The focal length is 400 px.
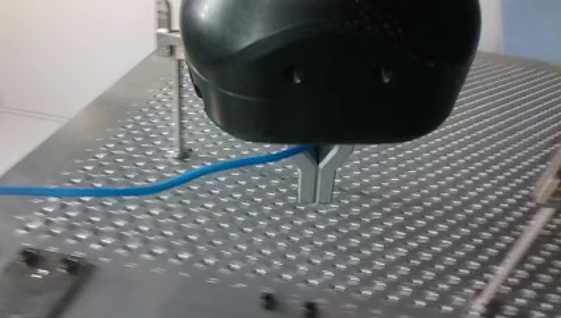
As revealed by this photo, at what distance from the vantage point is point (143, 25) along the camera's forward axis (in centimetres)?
133.6

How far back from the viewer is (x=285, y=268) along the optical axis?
310mm

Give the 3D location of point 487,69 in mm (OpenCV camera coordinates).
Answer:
(360, -181, 718)

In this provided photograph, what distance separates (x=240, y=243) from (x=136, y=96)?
274 mm

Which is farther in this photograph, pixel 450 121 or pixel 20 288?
pixel 450 121

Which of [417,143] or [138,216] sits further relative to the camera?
[417,143]

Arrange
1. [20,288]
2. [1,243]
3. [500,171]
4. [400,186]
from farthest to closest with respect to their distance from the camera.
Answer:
[500,171] > [400,186] > [1,243] > [20,288]

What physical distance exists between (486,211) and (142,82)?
1.433ft

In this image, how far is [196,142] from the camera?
17.06 inches

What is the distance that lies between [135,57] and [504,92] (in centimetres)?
119.6

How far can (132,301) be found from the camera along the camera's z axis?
0.272 metres

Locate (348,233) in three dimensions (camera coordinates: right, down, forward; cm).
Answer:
(5.5, 5.4, 34.8)

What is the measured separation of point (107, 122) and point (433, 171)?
0.361 m

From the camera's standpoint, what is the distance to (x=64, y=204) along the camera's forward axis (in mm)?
337

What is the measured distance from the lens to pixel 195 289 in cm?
28.6

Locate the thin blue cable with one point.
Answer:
[164,186]

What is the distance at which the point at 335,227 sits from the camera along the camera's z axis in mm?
354

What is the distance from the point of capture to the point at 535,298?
31.6 cm
